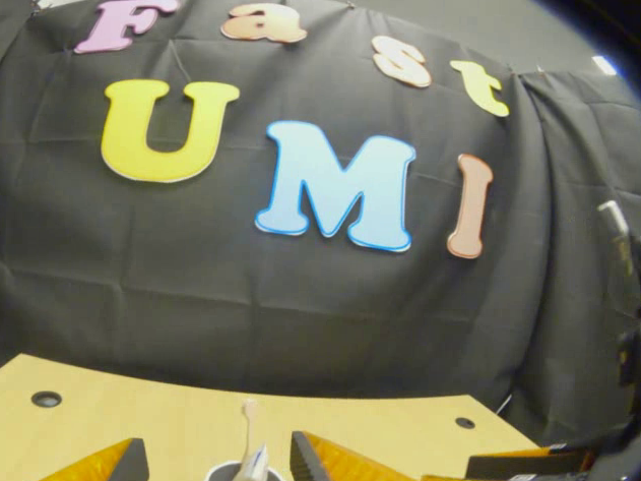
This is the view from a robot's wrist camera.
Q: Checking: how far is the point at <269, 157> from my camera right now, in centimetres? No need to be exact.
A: 81 centimetres
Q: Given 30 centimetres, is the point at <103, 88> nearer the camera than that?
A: No
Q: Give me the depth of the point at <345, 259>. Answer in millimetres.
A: 850 millimetres
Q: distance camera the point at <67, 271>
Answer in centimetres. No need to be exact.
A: 61 centimetres
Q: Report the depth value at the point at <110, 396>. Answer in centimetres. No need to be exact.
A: 44 centimetres
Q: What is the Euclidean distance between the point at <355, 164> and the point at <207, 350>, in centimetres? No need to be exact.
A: 69 centimetres
